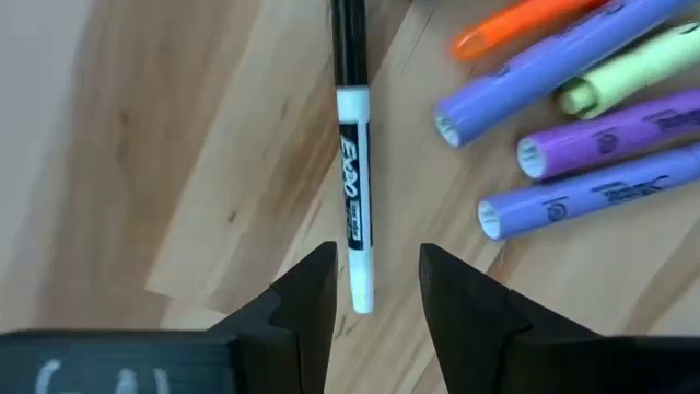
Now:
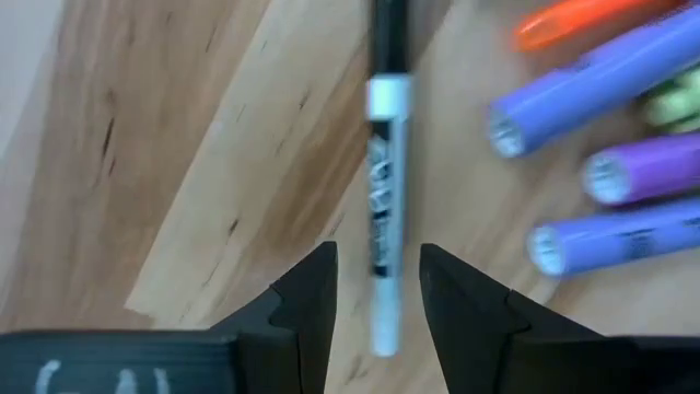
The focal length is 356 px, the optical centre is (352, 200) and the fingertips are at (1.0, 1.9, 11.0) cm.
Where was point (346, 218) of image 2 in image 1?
[326, 201]
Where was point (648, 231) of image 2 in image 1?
[566, 198]
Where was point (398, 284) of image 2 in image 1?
[371, 253]
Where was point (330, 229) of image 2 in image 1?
[313, 210]
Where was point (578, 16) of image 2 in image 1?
[501, 31]
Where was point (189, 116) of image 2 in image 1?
[190, 127]
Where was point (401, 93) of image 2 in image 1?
[362, 101]
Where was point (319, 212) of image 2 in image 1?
[304, 198]
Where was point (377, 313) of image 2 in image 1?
[356, 279]
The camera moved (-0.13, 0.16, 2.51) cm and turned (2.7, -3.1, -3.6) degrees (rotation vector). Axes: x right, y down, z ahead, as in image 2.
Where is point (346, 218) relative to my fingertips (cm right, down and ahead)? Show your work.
Match in image 1: (326, 201)
Lens distortion: small
Without the rotation = (326, 201) rotated by (-2.7, 3.1, 3.6) degrees = (345, 217)
Disparity in x = 345 − 346 = -1 px, too small to triangulate
Estimated depth ≈ 11.4 cm
Right of the camera = (x − centre x) × depth ÷ focal length = (346 − 352) × 11.4 ÷ 356 = -0.2 cm
Down from the camera = (y − centre y) × depth ÷ focal length = (218 − 200) × 11.4 ÷ 356 = 0.6 cm
From the fingertips = (right, down, depth) − fingertips = (-0.2, 0.6, 11.4) − (1.0, 1.9, 11.0) = (-1.2, -1.3, 0.4) cm
Between the fingers? maybe
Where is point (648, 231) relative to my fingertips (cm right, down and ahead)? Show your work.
Match in image 1: (566, 198)
Lens distortion: small
Without the rotation = (566, 198) rotated by (-2.7, 3.1, 3.6) degrees = (593, 230)
Disparity in x = 593 − 648 = -55 px
Pixels from centre = 593 − 352 = 241 px
Depth = (focal length × move right − pixels from centre × move ahead) ÷ disparity = (356 × (-0.13) − 241 × 2.51) ÷ (-55) = (-46.28 − 604.91) ÷ (-55) = -651.19 ÷ (-55) = 11.8 cm
Right of the camera ≈ 10.0 cm
Down from the camera ≈ 1.1 cm
From the fingertips = (right, down, depth) − fingertips = (10.0, 1.1, 11.8) − (1.0, 1.9, 11.0) = (9.0, -0.8, 0.8) cm
Between the fingers? no
